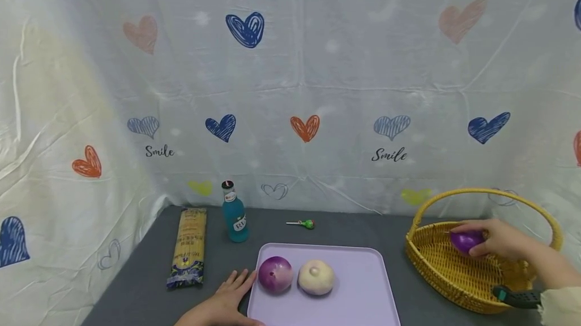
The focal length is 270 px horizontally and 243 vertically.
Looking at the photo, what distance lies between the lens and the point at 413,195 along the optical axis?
75.7 cm

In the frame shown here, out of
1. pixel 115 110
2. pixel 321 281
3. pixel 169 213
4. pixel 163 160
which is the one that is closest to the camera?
pixel 321 281

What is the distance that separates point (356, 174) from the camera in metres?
0.73

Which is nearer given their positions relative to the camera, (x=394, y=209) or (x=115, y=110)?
(x=115, y=110)

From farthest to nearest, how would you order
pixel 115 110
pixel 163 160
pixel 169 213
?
pixel 169 213
pixel 163 160
pixel 115 110

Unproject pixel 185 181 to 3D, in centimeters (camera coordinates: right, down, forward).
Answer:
(-32.1, 6.4, 81.0)

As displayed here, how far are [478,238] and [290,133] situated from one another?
19.28 inches

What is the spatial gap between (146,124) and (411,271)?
0.77 metres

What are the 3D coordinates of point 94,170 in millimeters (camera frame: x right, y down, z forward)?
(-434, 18, 574)

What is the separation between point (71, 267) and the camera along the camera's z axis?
51.7 centimetres

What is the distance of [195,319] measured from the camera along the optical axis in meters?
0.46

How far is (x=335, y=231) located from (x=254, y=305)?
295 millimetres

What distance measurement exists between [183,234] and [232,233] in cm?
13.4

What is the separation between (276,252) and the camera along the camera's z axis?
681mm

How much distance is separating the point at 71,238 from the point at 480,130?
0.90 metres

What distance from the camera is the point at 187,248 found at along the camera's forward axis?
674mm

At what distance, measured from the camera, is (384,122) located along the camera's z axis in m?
0.64

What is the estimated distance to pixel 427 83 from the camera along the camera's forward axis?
22.40 inches

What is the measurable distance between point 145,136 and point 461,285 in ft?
2.79

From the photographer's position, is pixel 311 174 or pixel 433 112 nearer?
pixel 433 112

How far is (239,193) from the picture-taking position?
814mm

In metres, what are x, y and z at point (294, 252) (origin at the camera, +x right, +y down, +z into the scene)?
(0.011, 0.249, 0.677)

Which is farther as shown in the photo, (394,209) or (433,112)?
(394,209)
